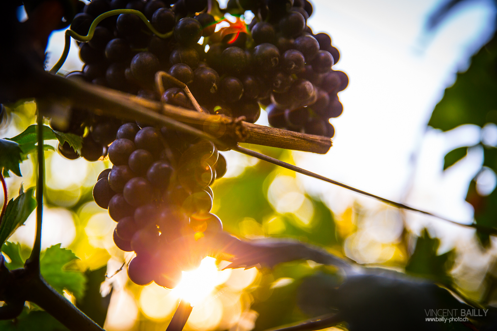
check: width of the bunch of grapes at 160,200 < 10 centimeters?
Yes

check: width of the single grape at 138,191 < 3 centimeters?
Yes

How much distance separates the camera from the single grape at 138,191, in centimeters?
Around 16.2 centimeters.

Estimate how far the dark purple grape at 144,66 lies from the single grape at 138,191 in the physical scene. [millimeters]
My estimate is 65 millimeters.

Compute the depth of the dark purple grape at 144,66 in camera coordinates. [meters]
Approximately 0.173 meters.

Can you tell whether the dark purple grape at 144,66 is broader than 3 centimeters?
No

